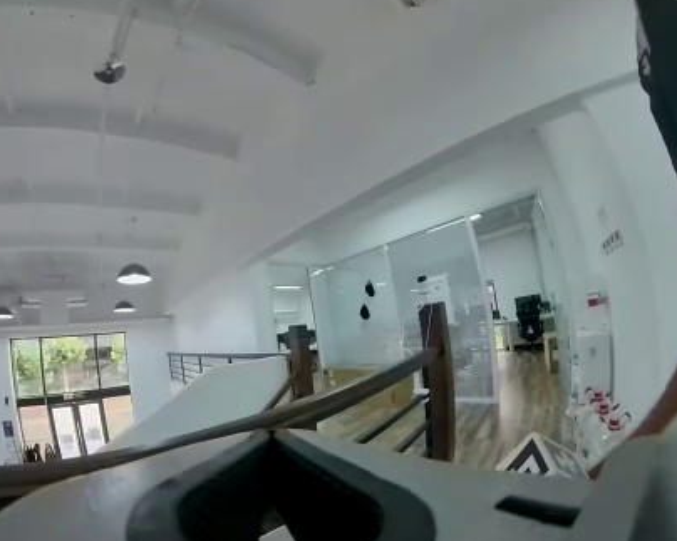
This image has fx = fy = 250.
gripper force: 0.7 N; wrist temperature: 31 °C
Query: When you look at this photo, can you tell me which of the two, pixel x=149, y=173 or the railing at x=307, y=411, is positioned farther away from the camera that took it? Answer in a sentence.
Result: I think pixel x=149, y=173.
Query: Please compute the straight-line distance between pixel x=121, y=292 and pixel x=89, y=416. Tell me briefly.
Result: Around 12.9 feet, point to point.
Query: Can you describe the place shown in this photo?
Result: This is a bright, white-walled office seen from an upper level, with a wooden-topped railing running across the view. Behind it are glass-walled rooms with wood-look floors, and a lower area on the left has tall windows with greenery outside. Part of the camera's own gripper or mount fills the bottom of the picture.
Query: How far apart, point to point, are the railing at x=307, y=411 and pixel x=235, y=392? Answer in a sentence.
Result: They're about 5.3 feet apart.
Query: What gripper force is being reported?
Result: 0.7 N
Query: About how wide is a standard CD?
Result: A standard CD is about 12 centimetres across.
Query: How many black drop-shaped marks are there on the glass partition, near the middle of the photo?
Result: There are two dark drop-shaped marks close together on the glass.
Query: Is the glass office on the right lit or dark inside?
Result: Lit
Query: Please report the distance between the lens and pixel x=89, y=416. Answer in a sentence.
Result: Pixel x=89, y=416 sits about 13.6 feet away.
